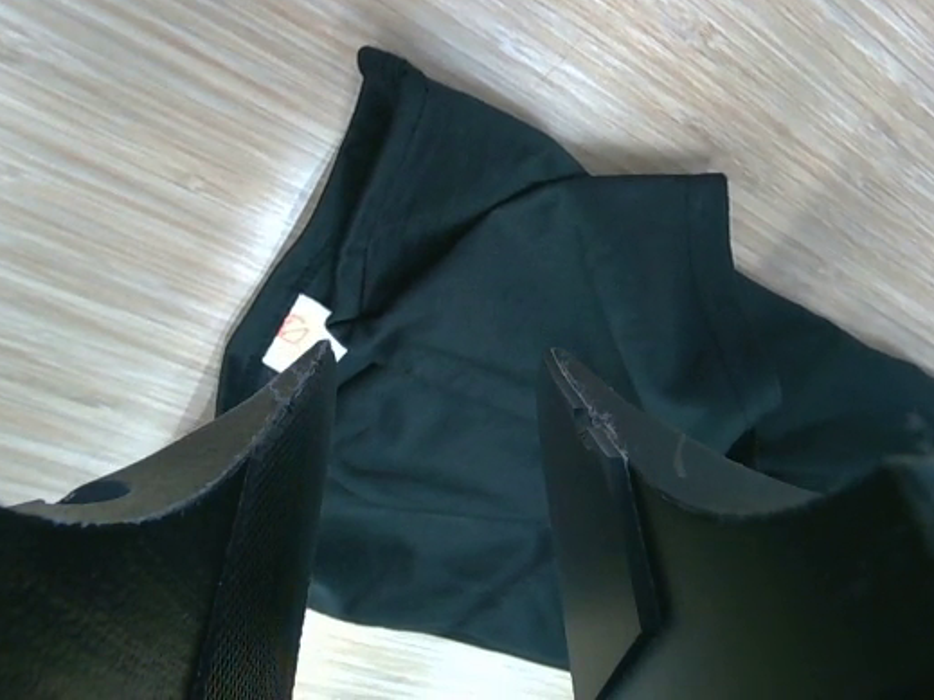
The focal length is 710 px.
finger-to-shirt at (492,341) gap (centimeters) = 11.1
